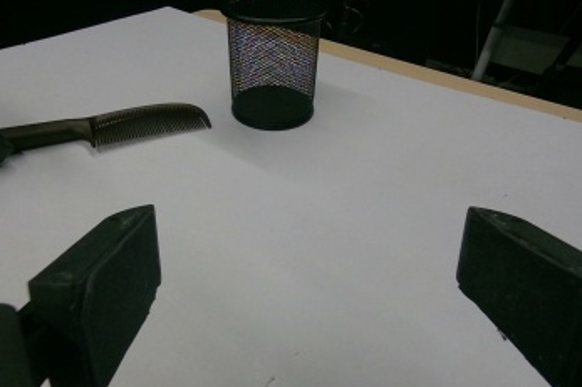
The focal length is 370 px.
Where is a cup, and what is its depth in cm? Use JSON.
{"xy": [272, 25], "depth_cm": 27.6}
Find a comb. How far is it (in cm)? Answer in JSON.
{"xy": [126, 126], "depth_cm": 32.8}
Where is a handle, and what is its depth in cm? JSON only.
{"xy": [42, 134], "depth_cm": 31.1}
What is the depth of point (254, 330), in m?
0.197
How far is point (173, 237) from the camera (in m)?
0.244
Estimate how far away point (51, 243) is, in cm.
23.7
